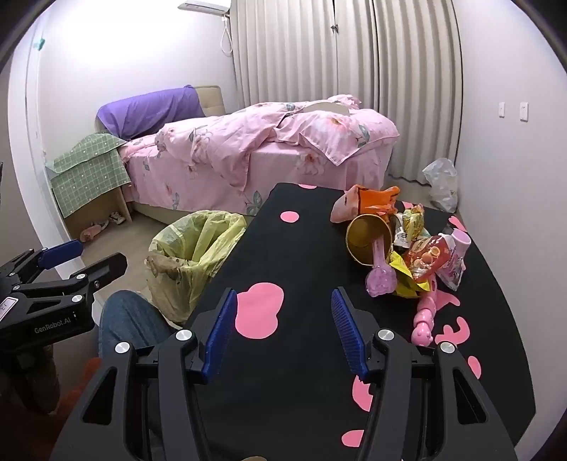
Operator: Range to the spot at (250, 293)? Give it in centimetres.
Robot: 28.6 centimetres.
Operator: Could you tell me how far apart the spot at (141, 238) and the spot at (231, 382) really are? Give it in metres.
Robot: 1.528 metres.
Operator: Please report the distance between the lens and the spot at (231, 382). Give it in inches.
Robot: 7.3 inches.
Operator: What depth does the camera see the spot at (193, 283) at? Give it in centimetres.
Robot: 34.1 centimetres.
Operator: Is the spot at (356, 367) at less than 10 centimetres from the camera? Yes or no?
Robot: Yes.
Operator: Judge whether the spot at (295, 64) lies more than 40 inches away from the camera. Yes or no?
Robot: Yes.
